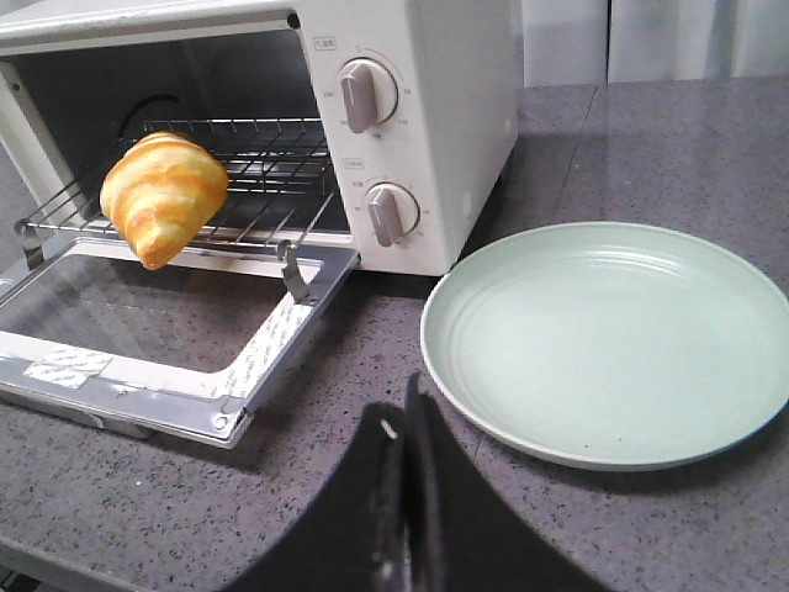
(1) Teleop here, how wide is the bread so I can set the jaws, in cm?
Solution: about 8 cm
(2) Tell me how far it is between the oven @ x=358, y=120 and the bread @ x=165, y=188. In cm, please.
Solution: about 14 cm
(3) Give me the range from the camera to the oven. In cm, please.
Solution: about 32 cm
